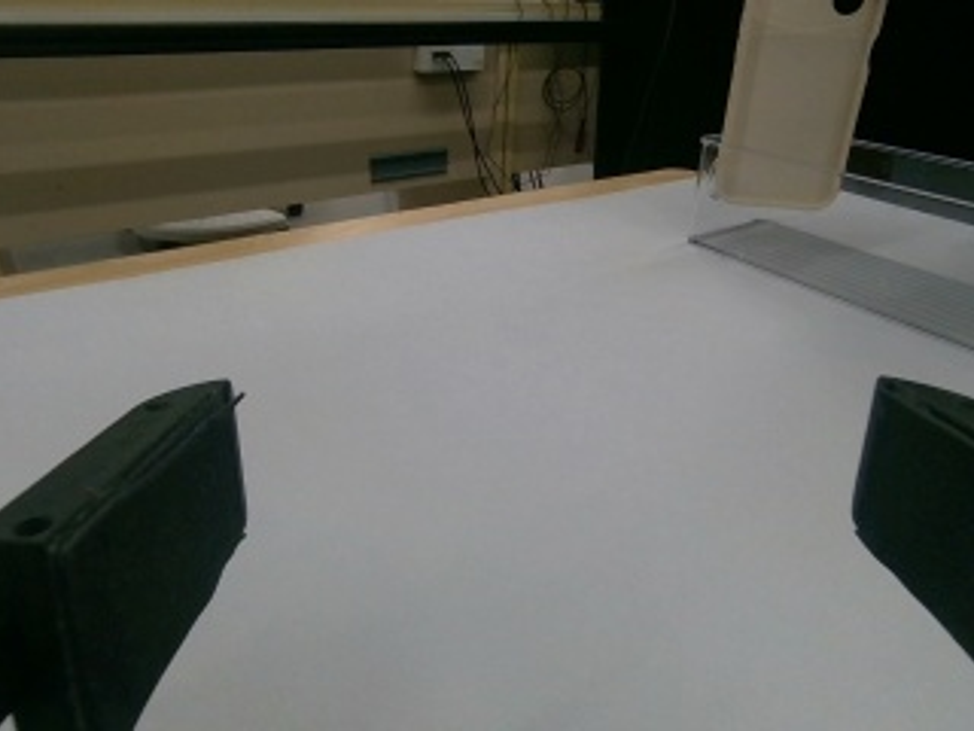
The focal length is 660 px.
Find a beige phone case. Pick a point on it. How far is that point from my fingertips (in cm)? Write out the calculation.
Where the fingertips would meet: pixel (532, 409), depth: about 11.4 cm
Beige phone case: pixel (805, 47), depth: about 41.3 cm
Forward = object depth - fingertip depth = 41.3 - 11.4 = 29.9 cm
Right of the fingertips: about 19.7 cm
Down from the fingertips: about -20.8 cm
Distance = sqrt(forward^2 + right^2 + down^2) = sqrt(29.9^2 + 19.7^2 + (-20.8)^2) = 41.4 cm
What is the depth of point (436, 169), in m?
1.67
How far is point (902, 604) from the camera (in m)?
0.20
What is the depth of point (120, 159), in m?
1.28
